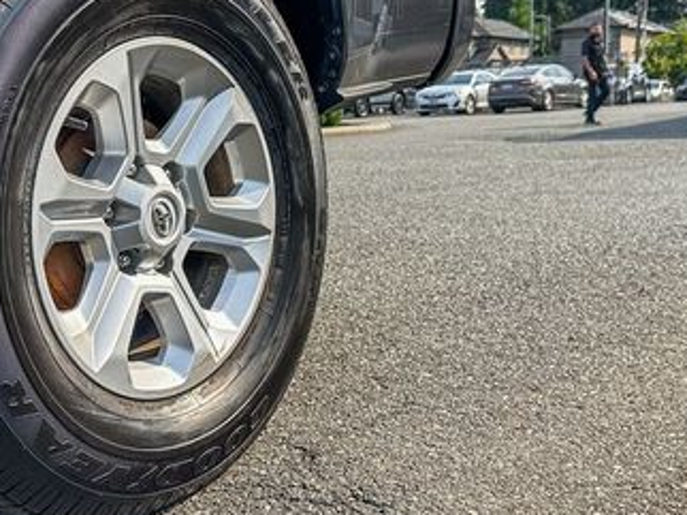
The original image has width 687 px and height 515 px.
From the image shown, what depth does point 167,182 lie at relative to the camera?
1.79m

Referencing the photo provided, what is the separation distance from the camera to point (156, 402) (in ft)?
5.54

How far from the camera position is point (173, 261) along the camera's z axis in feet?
5.93

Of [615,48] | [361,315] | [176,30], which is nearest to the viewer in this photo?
[176,30]

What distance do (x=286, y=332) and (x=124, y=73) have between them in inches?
24.2

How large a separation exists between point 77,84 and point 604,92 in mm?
14718

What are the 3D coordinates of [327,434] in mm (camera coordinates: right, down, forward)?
(-36, 385, 2129)

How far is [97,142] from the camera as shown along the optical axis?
170 centimetres

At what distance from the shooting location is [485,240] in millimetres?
4387

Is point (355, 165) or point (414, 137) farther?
point (414, 137)

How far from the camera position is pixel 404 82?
274cm

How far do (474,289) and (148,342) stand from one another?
179 centimetres

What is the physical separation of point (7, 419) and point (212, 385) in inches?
18.3

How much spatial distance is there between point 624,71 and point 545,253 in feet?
165

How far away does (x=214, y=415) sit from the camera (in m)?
1.74

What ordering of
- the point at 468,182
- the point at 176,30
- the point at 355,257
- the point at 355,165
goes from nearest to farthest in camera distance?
the point at 176,30, the point at 355,257, the point at 468,182, the point at 355,165

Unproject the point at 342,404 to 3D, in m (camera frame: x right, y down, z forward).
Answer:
(0.00, 0.35, 2.31)

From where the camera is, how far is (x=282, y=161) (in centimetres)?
200

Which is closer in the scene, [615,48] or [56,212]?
[56,212]

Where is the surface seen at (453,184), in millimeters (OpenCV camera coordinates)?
(778, -519, 6836)

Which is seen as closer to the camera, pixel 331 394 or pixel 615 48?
pixel 331 394

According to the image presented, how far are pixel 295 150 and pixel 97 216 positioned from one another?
1.62 feet

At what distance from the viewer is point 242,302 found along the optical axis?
193 cm
